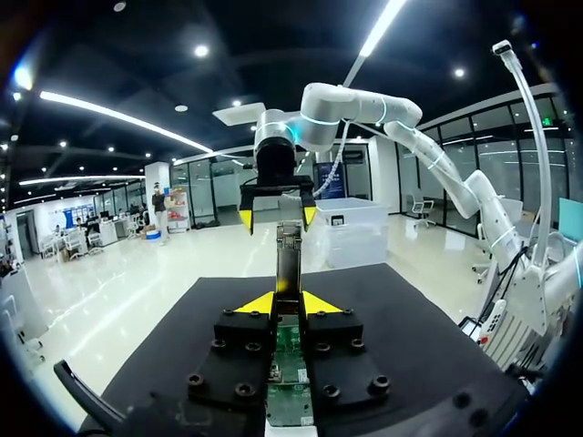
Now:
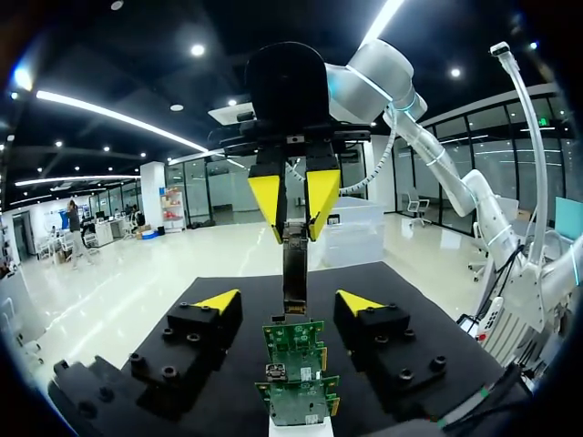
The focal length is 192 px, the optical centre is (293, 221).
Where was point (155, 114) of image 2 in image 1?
[159, 114]
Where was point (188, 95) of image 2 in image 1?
[192, 95]
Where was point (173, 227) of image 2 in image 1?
[178, 227]
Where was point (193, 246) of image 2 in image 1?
[197, 246]
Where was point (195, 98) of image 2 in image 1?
[199, 99]
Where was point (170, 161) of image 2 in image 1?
[175, 161]
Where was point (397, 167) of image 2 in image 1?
[402, 168]
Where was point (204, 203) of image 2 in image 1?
[209, 203]
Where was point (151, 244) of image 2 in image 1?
[155, 244]
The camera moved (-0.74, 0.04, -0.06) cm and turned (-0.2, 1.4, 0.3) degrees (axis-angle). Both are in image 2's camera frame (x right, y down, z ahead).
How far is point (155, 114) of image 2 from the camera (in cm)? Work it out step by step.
Match in image 1: (159, 114)
Lens distortion: too large to triangulate
Depth by eye ≈ 233.9 cm
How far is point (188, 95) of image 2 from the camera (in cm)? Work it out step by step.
Match in image 1: (192, 95)
Lens distortion: too large to triangulate
Depth by eye ≈ 216.4 cm
